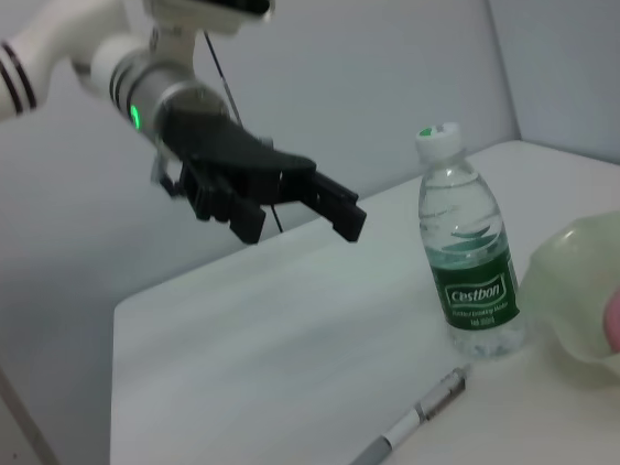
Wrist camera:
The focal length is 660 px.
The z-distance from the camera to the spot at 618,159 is 76 cm.
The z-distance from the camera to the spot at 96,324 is 86 cm.
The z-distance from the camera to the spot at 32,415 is 88 cm.
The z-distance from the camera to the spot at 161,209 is 85 cm.
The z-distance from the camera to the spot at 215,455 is 50 cm.
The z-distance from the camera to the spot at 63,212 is 81 cm.
